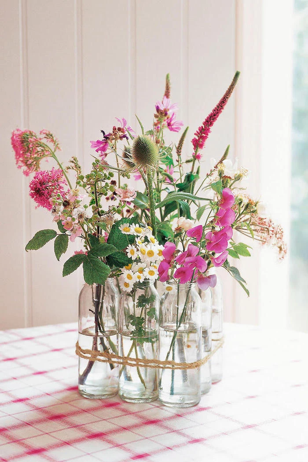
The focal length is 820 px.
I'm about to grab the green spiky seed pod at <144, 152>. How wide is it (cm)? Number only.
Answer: 4
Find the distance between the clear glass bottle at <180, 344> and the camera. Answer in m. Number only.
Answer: 1.00
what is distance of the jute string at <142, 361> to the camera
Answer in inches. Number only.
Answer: 39
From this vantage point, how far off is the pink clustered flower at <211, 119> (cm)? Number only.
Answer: 103
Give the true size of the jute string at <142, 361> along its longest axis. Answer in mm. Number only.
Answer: 165
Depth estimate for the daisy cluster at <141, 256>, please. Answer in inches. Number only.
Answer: 39
